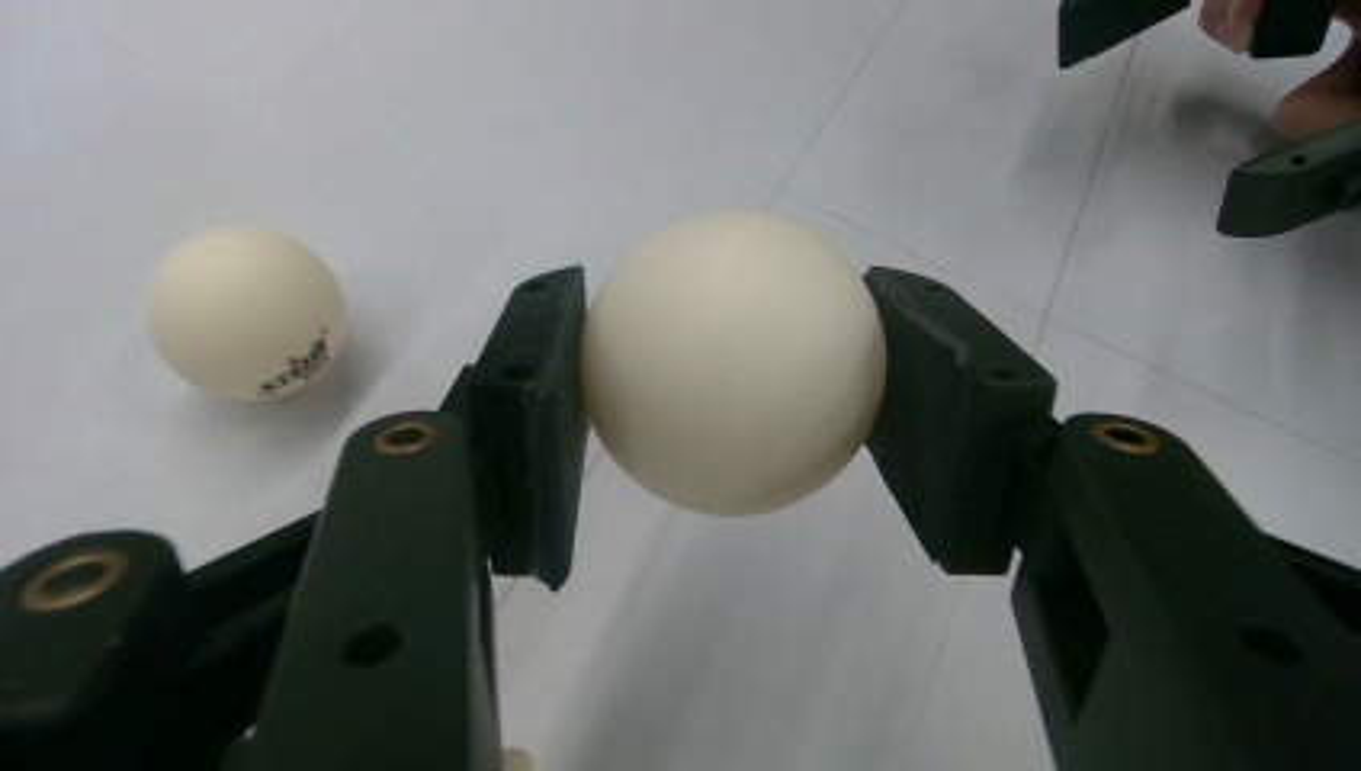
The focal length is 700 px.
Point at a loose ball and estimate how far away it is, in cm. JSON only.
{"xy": [245, 310], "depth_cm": 14.6}
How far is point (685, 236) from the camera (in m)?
0.098
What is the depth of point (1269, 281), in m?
0.233
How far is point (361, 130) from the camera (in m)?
0.223
